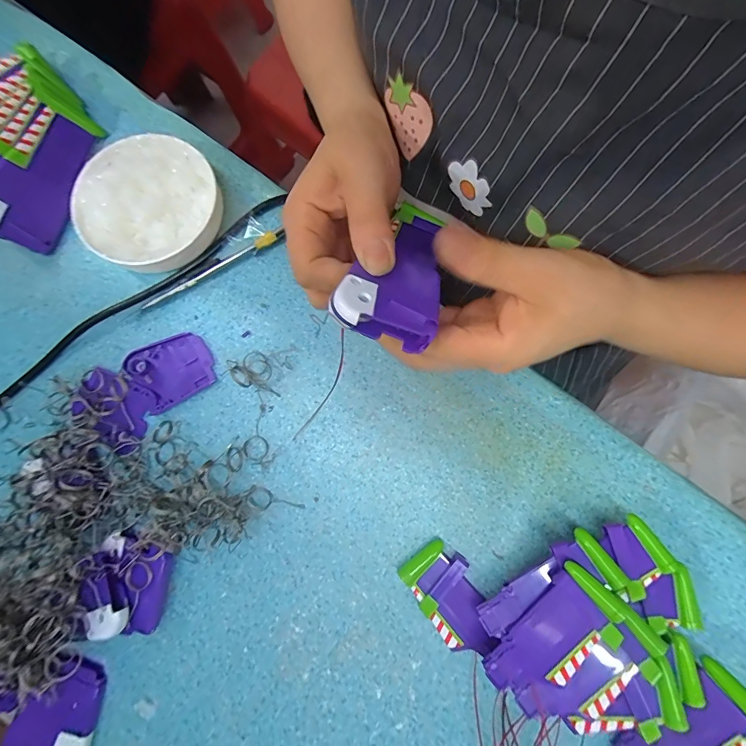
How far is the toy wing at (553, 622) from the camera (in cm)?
23.9
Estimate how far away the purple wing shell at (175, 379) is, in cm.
29.7
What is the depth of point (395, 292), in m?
0.212
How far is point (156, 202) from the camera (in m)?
0.290
